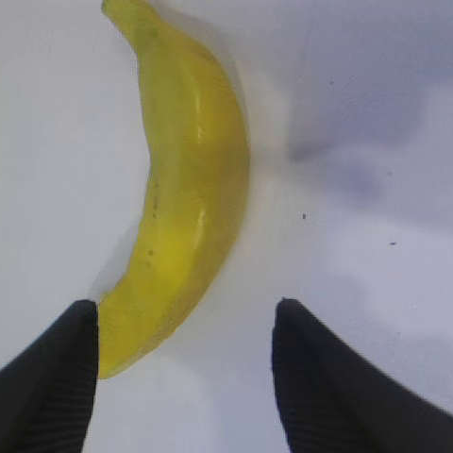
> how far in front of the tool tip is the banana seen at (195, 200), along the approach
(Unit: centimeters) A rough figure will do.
around 5 centimeters
